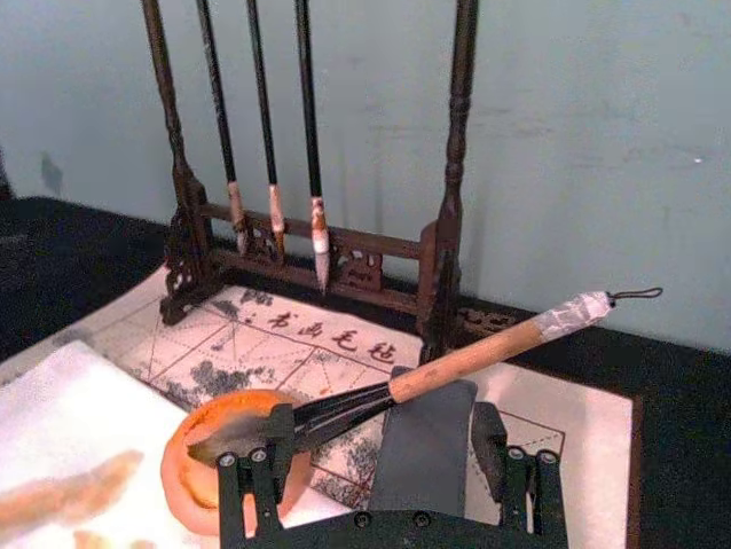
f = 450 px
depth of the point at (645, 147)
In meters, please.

0.339m

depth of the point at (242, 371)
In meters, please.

0.371m

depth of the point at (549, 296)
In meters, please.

0.432m

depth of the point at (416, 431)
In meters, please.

0.235m

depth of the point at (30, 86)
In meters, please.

0.686m

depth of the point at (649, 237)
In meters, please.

0.366m

